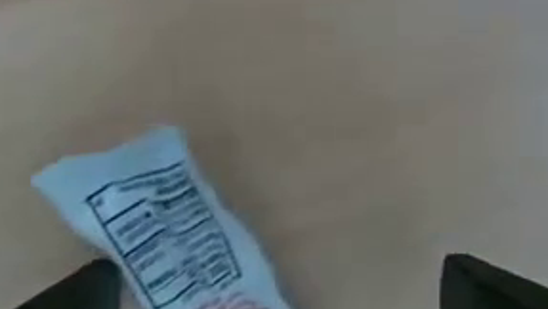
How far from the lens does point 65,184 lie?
10.1 centimetres

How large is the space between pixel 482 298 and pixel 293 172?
3.6 cm

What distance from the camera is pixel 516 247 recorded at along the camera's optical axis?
4.68 inches

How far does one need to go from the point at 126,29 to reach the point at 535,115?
0.071 m

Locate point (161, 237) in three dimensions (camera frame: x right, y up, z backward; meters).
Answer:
(-0.020, -0.014, -0.106)

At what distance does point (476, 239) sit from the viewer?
11.7 cm

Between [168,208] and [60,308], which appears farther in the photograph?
[168,208]

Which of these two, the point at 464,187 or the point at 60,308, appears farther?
the point at 464,187

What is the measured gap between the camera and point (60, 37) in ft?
0.307

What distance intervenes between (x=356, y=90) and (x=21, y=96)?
0.054 meters

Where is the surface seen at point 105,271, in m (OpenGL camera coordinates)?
(-0.027, -0.019, -0.098)

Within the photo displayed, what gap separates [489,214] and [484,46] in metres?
0.031

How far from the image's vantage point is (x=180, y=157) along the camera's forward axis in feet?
0.337

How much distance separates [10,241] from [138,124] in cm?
3.1

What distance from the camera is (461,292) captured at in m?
0.100

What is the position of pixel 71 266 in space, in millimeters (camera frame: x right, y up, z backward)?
(-36, -20, -106)

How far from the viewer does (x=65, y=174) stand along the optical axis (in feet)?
0.328

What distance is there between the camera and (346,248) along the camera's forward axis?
0.373 feet

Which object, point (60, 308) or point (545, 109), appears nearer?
point (60, 308)

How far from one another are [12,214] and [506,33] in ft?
0.287

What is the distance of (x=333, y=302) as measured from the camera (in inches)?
4.60
